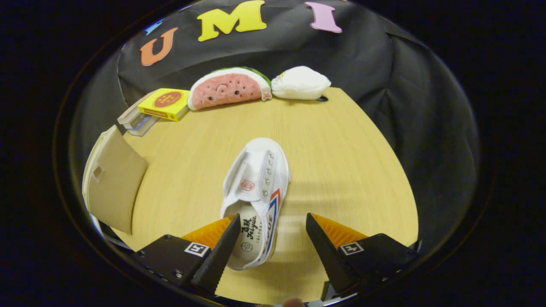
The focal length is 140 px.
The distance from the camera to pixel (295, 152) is 274 millimeters.
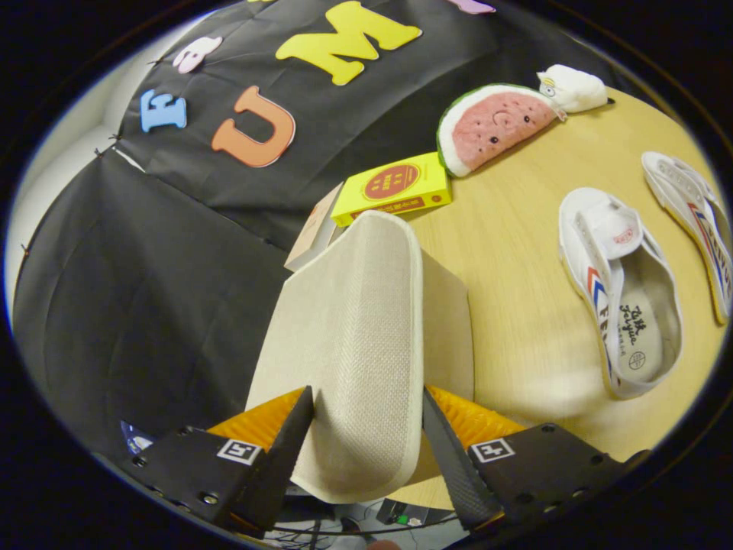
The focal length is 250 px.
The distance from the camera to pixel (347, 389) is 118 millimeters.
